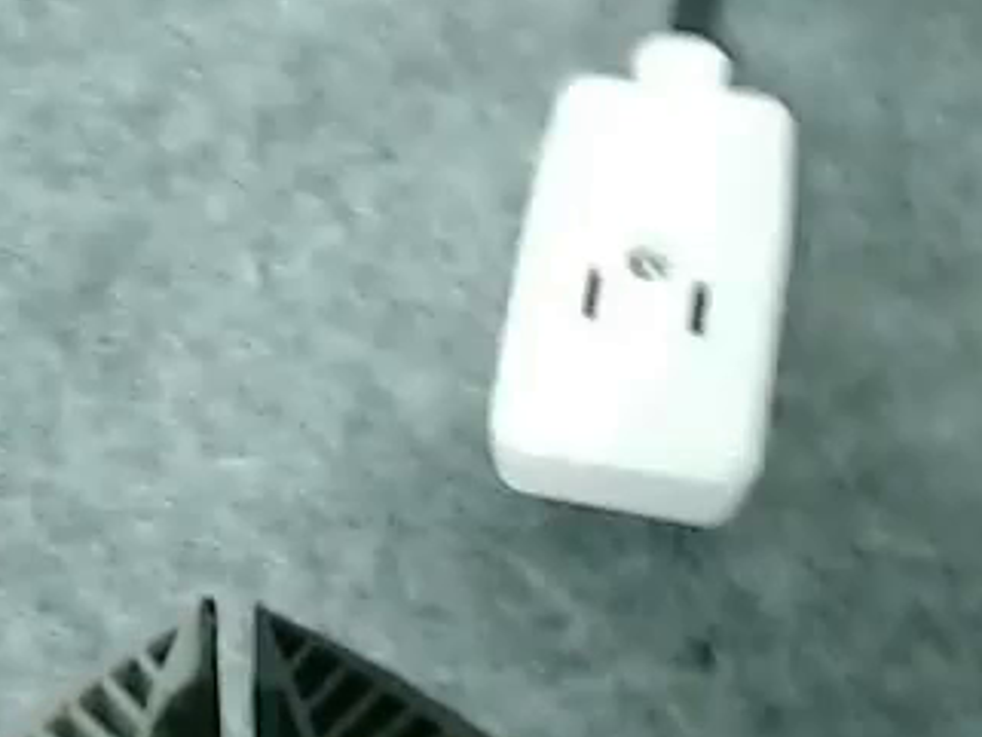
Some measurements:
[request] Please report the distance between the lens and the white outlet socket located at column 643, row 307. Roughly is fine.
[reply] Estimated at 6 inches.
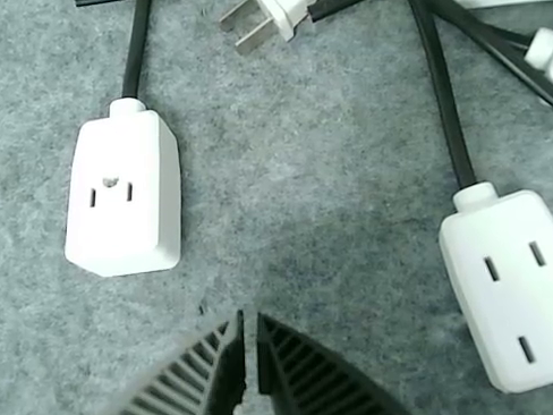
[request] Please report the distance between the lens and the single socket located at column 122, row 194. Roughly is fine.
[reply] Estimated at 6 inches.
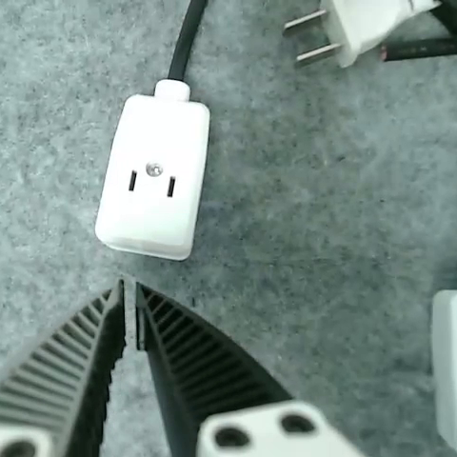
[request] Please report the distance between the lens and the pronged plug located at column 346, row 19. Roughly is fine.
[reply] Estimated at 5 inches.
